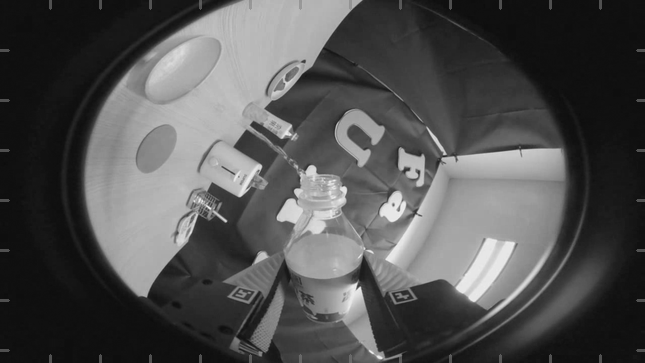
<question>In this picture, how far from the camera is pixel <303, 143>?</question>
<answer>0.761 m</answer>
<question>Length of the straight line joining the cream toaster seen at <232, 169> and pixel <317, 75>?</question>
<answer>0.714 m</answer>
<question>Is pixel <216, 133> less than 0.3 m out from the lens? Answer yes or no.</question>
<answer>No</answer>
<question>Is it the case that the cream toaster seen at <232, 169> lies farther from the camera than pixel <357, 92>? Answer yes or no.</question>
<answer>No</answer>
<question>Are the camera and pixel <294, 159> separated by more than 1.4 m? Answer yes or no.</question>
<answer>No</answer>
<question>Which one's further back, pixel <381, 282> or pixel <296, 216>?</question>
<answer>Pixel <296, 216></answer>
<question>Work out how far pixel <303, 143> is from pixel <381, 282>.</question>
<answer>0.761 m</answer>
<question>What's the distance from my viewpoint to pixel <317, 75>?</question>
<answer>0.680 m</answer>
